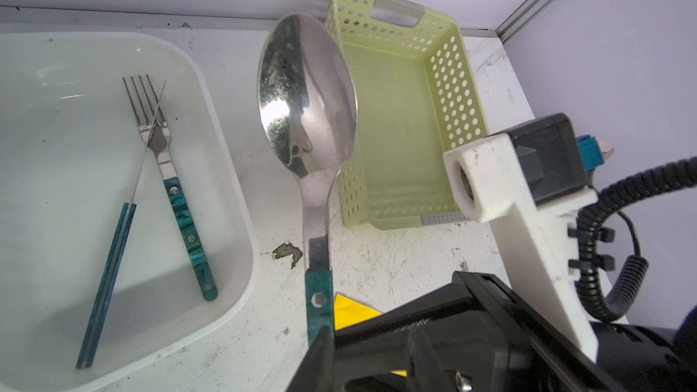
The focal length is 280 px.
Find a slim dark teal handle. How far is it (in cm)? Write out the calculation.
Pixel: (191, 239)
Edges: (170, 178), (212, 300)
Apparent span = sqrt((212 - 170)^2 + (300 - 178)^2) = 129 px
Physical span ≈ 11.5 cm
Distance = focal length * physical span / apparent span = 280 * 11.5 / 129 = 25.0 cm
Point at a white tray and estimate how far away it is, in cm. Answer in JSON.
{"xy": [59, 142], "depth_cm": 25.1}
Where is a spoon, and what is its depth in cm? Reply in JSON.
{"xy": [306, 89], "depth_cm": 12.1}
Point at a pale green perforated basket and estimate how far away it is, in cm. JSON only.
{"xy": [421, 116], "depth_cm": 46.2}
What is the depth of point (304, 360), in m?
0.08
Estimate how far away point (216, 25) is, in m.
0.36
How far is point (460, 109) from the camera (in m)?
0.44
